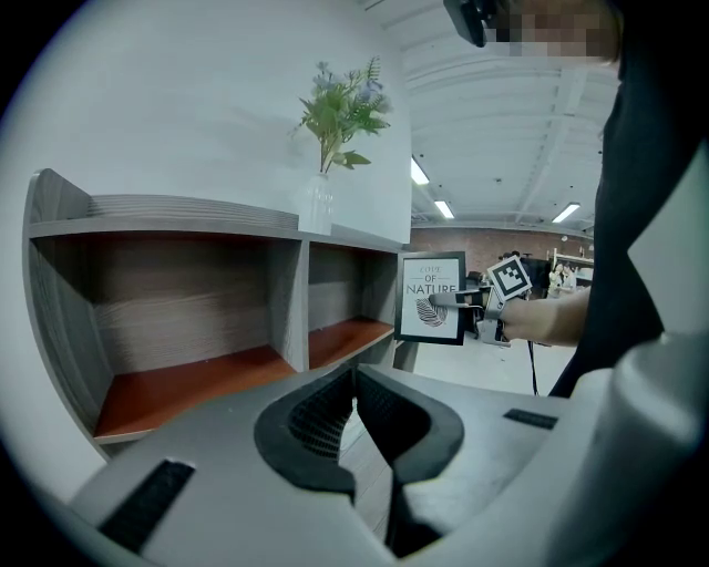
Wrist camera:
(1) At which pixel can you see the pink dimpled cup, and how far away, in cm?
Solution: No pink dimpled cup in view, so I can't say.
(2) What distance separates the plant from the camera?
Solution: That's 29.8cm.
